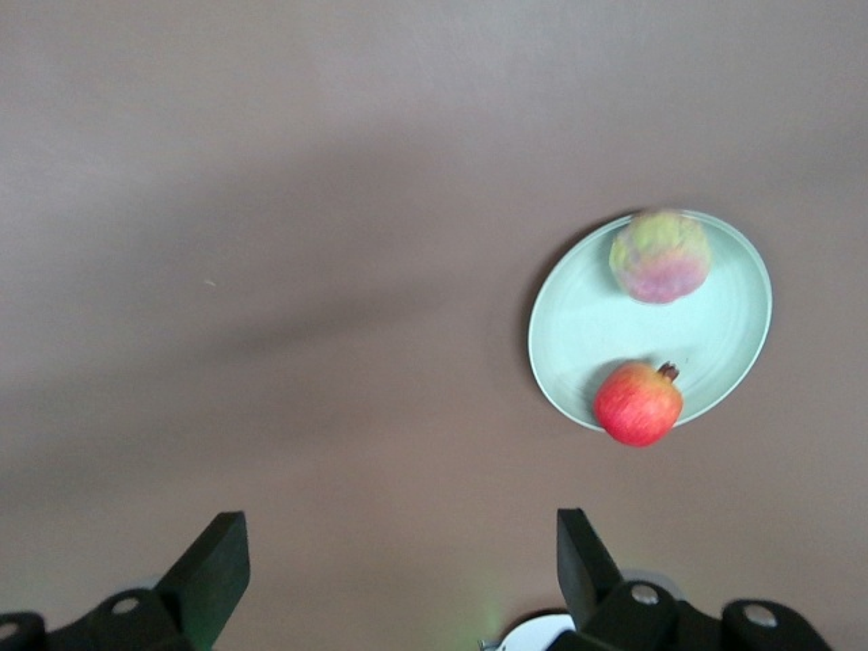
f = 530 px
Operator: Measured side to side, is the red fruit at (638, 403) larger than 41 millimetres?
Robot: yep
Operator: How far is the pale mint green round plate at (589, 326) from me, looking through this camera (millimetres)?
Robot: roughly 499 millimetres
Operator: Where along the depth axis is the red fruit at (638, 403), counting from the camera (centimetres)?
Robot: roughly 47.7 centimetres
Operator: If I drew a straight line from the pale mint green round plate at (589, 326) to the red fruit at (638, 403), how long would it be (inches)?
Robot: roughly 3.3 inches
